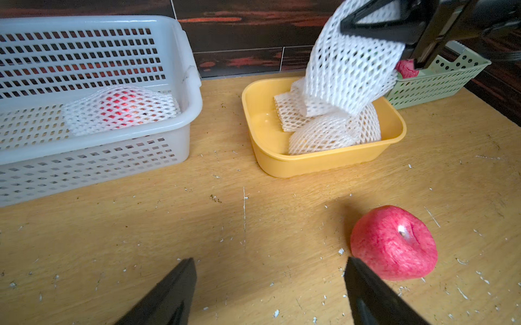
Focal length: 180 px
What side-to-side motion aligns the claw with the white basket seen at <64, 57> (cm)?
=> 31.5 cm to the left.
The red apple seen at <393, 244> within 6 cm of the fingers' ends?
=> No.
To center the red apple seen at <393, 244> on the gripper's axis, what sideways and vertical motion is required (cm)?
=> 12.4 cm to the right, 5.8 cm down.
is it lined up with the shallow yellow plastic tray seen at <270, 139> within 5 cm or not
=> Yes.
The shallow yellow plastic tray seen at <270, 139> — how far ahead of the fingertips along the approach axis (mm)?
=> 242 mm.
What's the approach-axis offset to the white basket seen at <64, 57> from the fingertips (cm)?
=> 26.2 cm.
